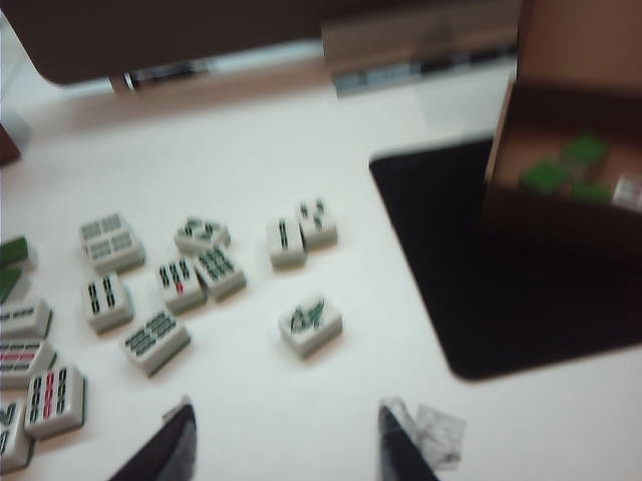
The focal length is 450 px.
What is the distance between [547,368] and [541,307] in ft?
0.181

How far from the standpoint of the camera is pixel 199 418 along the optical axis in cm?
33.6

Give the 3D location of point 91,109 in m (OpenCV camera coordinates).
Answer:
(-0.355, -0.197, 0.684)

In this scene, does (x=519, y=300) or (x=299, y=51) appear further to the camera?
(x=299, y=51)

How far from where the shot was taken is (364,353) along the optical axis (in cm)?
36.2

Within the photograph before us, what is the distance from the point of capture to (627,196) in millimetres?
419

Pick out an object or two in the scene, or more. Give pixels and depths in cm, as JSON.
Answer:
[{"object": "counter", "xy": [300, 149], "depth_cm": 56.4}]

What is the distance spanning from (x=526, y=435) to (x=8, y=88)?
0.898 meters

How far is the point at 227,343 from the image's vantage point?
37.9cm

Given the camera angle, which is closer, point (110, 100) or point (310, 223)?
point (310, 223)

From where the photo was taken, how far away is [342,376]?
350mm

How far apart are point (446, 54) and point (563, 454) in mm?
594

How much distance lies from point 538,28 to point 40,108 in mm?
704

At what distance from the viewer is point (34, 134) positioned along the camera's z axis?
64.8cm

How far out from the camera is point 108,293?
1.309 ft

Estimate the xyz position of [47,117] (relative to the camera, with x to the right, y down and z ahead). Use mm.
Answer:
(-418, -184, 679)

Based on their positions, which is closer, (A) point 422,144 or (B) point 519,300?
(B) point 519,300

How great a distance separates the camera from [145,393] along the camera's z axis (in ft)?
1.161
